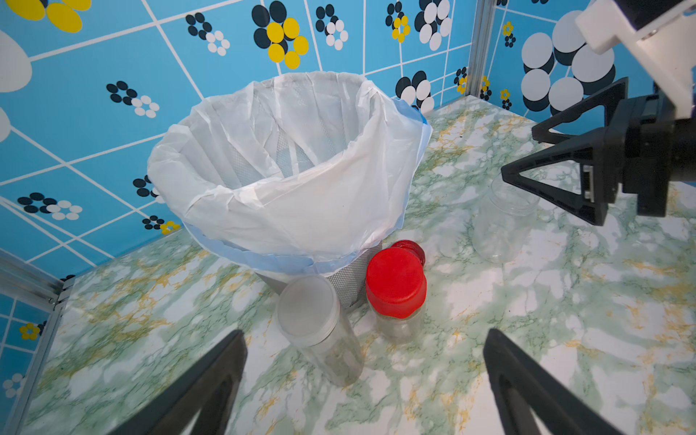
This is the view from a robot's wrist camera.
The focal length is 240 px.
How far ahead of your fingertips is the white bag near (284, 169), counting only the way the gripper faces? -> 324 mm
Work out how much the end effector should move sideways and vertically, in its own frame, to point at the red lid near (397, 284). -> 42 mm to the right; 108 mm down
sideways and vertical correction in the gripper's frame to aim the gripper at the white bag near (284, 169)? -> 126 mm to the left; 46 mm down
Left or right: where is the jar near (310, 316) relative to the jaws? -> Left
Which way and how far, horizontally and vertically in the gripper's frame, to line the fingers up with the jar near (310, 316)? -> 43 mm to the left; 89 mm down
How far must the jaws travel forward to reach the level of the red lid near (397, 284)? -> 141 mm
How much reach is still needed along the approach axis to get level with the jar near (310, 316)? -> 86 mm
